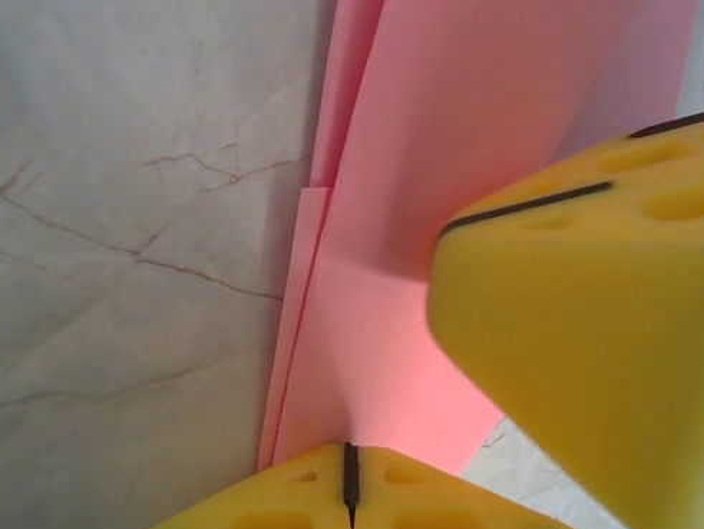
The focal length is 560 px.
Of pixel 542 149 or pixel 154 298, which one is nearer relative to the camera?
pixel 154 298

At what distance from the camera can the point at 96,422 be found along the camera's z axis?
65 millimetres

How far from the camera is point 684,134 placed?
0.08m

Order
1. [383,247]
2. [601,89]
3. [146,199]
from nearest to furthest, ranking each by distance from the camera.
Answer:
1. [146,199]
2. [383,247]
3. [601,89]

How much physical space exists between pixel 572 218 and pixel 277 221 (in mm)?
36

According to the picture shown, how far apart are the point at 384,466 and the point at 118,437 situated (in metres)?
0.04

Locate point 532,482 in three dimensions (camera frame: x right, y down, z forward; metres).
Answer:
(0.048, 0.057, 0.148)

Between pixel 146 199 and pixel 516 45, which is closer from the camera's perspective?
pixel 146 199

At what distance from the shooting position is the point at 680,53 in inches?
4.95

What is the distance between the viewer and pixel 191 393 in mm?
72

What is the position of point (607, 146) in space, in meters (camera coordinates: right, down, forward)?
(0.039, -0.018, 0.085)

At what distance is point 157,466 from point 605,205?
0.06m

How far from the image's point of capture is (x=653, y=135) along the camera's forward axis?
0.271ft

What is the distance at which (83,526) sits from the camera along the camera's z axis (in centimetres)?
6.8

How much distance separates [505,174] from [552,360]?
0.05 meters

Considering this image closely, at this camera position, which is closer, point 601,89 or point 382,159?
point 382,159

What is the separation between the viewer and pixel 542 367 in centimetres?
6.2

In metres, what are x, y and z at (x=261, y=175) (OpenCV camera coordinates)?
(-0.011, -0.011, 0.069)

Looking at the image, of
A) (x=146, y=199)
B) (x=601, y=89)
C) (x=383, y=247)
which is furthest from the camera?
(x=601, y=89)

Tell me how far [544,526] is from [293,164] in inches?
2.07

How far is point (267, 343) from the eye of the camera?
0.08 metres

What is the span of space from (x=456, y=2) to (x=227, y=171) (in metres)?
0.04

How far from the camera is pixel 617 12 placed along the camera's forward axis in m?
0.11
